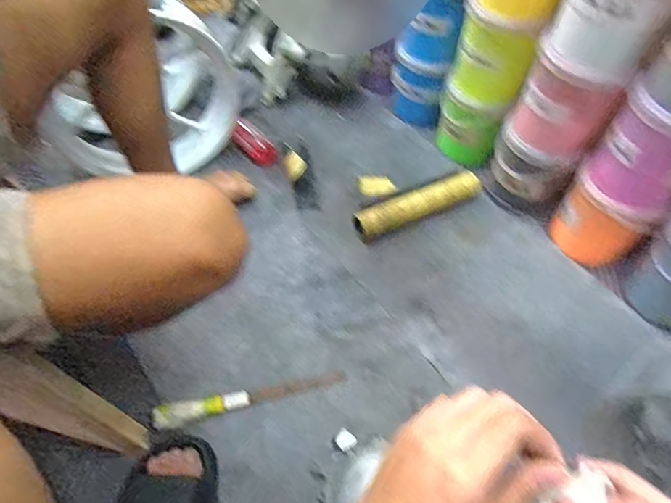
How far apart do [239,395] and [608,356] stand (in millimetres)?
605

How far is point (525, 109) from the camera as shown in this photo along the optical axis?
2.682ft

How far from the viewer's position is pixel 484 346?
2.531ft

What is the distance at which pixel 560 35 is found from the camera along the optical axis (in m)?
0.72

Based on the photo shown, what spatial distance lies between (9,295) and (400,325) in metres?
0.58

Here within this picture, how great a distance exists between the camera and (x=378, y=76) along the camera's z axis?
3.569 feet

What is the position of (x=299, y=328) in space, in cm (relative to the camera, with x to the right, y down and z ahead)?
(-6.2, 13.5, 79.3)

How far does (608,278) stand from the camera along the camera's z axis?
862 millimetres

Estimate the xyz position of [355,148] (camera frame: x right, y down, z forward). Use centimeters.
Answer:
(4.6, -24.4, 107.2)

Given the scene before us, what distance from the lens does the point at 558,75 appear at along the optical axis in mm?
749

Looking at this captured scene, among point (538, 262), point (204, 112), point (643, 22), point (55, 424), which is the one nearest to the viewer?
point (55, 424)

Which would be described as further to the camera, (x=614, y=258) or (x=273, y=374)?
(x=614, y=258)

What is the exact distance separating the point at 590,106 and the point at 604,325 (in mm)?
376

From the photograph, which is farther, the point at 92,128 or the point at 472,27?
the point at 92,128

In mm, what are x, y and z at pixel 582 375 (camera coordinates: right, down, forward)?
(395, 197, 724)

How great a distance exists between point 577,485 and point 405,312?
53.6cm

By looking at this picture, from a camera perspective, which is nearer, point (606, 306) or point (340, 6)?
point (606, 306)

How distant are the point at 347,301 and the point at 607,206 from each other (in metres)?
0.49

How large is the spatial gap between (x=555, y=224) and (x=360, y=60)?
0.58 metres

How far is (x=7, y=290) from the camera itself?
1.153 ft

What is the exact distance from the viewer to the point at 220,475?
64.2 centimetres

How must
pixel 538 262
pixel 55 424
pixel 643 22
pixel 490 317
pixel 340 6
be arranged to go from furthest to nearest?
pixel 340 6
pixel 538 262
pixel 490 317
pixel 643 22
pixel 55 424

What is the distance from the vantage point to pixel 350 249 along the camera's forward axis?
2.900ft
